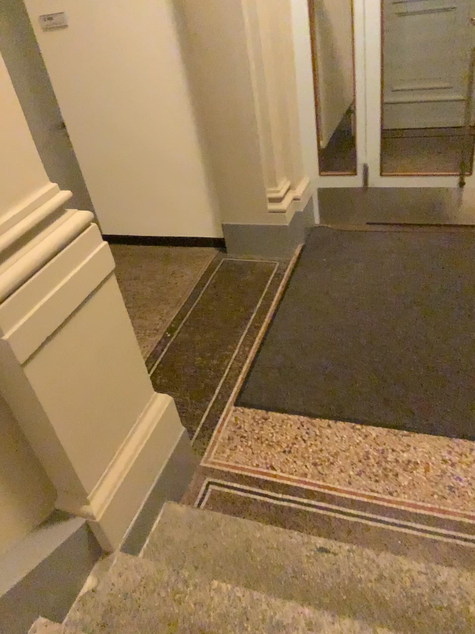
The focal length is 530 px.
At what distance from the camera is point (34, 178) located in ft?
5.12

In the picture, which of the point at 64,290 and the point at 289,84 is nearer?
the point at 64,290

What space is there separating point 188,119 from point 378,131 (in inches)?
55.2

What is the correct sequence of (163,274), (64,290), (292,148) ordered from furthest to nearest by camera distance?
(163,274) → (292,148) → (64,290)

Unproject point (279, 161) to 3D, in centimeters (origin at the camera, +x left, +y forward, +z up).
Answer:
(-32, 388, 110)

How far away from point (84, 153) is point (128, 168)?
0.41 metres

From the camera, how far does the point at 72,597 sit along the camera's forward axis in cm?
180

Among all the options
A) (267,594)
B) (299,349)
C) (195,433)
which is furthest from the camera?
(299,349)

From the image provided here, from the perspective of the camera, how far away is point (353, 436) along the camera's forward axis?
2574 mm

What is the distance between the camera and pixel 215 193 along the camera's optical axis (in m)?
4.04

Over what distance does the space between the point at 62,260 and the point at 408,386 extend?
1922 mm

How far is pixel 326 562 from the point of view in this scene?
77.0 inches

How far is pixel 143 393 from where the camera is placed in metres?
2.18

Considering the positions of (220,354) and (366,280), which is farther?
(366,280)

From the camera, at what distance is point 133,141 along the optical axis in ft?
13.1

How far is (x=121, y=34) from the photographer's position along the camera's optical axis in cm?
352

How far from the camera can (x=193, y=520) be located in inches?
86.7

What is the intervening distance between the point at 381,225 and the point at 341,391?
1.81 metres

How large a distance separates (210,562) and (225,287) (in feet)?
7.11

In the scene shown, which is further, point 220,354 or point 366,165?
point 366,165

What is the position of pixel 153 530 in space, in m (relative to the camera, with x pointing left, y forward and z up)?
(0.34, 2.13, -0.89)

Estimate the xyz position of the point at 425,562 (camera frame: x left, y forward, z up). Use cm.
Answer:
(-69, 192, -92)

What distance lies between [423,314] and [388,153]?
1.80m
